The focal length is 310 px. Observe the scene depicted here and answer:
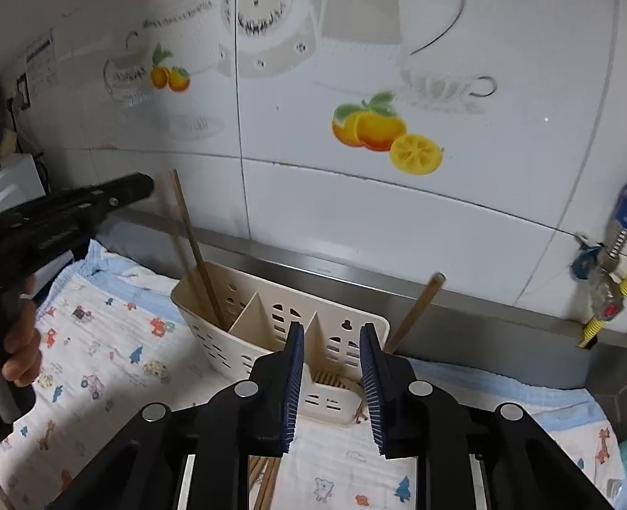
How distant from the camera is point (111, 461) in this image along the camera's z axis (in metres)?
0.047

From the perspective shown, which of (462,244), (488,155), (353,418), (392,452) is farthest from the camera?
(353,418)

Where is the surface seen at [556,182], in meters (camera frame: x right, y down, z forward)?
(0.213, -0.064, 0.200)

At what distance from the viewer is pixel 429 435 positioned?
5.9 centimetres

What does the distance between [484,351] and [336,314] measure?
20.6cm

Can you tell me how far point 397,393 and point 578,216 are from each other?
0.886 feet

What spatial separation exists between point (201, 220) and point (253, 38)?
0.801ft

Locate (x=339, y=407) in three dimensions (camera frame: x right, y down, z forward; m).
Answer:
(0.024, 0.148, 0.269)

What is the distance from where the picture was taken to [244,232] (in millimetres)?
377

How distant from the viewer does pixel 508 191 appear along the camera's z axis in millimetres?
227

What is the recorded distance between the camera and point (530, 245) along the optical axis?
24.7cm

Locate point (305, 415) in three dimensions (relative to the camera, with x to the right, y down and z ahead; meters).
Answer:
(-0.011, 0.180, 0.309)

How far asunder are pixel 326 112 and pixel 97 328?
17.83 inches

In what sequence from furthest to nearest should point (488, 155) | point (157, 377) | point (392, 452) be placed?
point (157, 377), point (488, 155), point (392, 452)

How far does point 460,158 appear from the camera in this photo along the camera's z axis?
0.229 m

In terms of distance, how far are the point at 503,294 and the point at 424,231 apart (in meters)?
0.124

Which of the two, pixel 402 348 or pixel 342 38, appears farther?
pixel 402 348

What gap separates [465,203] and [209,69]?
11.13 inches

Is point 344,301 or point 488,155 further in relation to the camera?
point 344,301

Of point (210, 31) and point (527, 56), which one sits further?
point (210, 31)

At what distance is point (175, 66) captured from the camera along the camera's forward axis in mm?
262

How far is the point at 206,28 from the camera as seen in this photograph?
8.88 inches

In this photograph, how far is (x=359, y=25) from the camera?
190 mm
